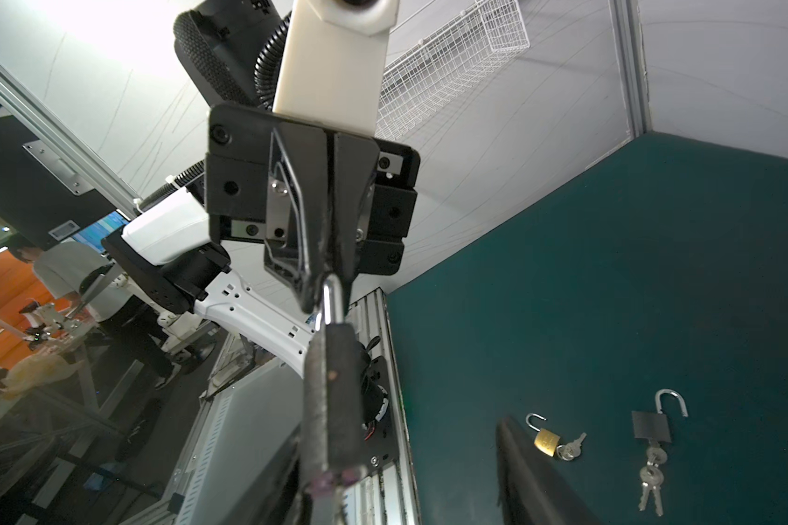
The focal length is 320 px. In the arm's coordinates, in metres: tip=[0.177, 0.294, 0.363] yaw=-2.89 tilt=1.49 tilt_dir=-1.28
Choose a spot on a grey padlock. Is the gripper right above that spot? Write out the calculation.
Grey padlock: pixel (330, 396)
Spot straight below the gripper: (403, 434)
Offset right in the picture ≈ 0.003 m
Offset up in the picture ≈ -0.012 m (as if seen from straight overhead; perspective puts the point's pixel above the landing spot)
Picture right, in the arm's axes = (cos(yaw), sin(yaw)) = (cos(-2.89), sin(-2.89)) = (-0.969, -0.249)
Picture up, in the arm's axes = (-sin(yaw), cos(yaw)) = (0.249, -0.969)
Move = offset right × picture right + offset up × picture up = 0.003 × (-0.969, -0.249) + (-0.012) × (0.249, -0.969) = (-0.006, 0.011) m
Target = tip + move = (0.177, 0.294) + (-0.006, 0.011) = (0.171, 0.305) m
Length of the move = √((-0.006)² + 0.011²) = 0.013 m
Lined up (within 0.02 m)? 0.013 < 0.02, so yes
